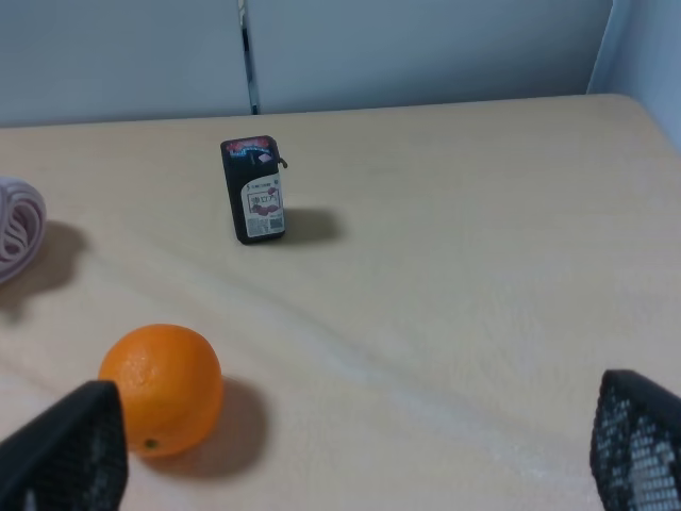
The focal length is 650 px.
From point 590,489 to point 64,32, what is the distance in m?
0.721

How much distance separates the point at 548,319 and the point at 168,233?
312mm

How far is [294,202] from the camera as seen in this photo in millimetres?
577

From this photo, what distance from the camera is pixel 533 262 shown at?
0.529m

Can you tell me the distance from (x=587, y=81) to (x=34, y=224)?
0.648 meters

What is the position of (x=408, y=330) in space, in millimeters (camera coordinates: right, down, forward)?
(48, 54, 475)

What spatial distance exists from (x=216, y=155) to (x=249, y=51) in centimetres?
16.6

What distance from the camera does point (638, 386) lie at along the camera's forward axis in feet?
0.348

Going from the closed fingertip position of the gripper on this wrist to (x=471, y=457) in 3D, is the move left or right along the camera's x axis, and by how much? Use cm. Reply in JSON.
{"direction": "right", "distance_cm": 7.8}

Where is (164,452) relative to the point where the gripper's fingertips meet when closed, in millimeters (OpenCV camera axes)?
(-107, 85, 262)

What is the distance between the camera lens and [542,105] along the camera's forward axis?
0.698 m

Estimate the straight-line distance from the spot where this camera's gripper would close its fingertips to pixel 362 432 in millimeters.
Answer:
307

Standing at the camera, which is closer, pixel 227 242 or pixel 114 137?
pixel 227 242

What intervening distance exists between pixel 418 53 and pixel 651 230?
337 millimetres

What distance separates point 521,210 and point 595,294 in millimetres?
106

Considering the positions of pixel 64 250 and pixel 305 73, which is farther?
pixel 305 73

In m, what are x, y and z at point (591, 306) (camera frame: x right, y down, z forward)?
(0.189, 0.038, 0.497)

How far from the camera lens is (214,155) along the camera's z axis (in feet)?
2.064

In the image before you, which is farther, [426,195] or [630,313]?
[426,195]

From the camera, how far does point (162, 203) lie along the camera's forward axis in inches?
22.59

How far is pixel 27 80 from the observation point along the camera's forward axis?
0.716 m

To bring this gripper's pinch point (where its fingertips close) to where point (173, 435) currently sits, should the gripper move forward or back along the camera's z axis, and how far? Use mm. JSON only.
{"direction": "forward", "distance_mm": 251}

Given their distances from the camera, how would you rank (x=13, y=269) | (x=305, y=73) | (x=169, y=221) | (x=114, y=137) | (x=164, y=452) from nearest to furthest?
(x=164, y=452) → (x=13, y=269) → (x=169, y=221) → (x=114, y=137) → (x=305, y=73)

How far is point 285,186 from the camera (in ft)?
1.947

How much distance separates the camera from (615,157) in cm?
63.4

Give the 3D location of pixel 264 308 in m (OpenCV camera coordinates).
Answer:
(-0.059, 0.039, 0.488)

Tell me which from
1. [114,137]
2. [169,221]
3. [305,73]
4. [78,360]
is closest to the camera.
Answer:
[78,360]
